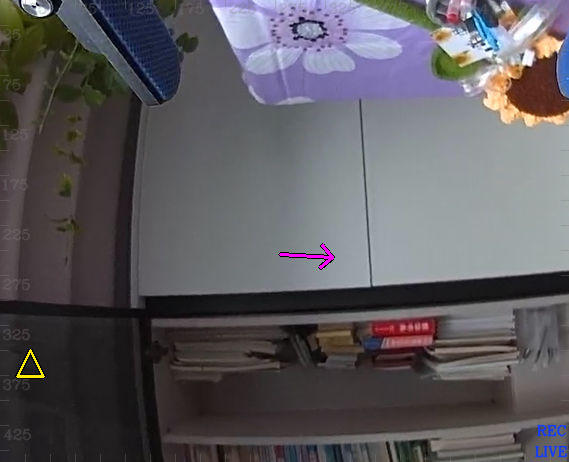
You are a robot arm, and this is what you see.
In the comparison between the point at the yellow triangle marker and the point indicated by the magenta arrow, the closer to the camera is the point at the yellow triangle marker.
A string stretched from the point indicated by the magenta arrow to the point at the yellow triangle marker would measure 611 mm.
